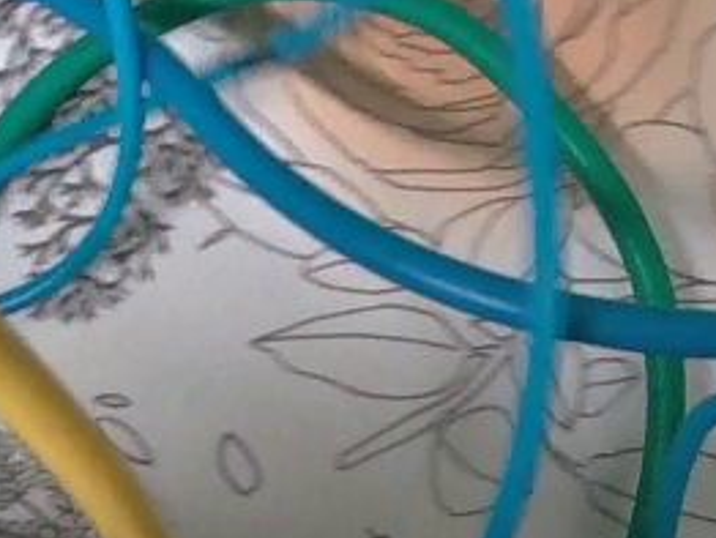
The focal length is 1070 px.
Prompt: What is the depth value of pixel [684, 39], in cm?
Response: 9.3 cm or so.

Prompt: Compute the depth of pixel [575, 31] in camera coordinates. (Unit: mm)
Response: 93 mm from the camera.

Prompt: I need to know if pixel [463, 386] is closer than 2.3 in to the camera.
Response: No.

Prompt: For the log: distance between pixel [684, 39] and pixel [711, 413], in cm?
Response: 3.1 cm

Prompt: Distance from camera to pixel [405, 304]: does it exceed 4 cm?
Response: Yes.

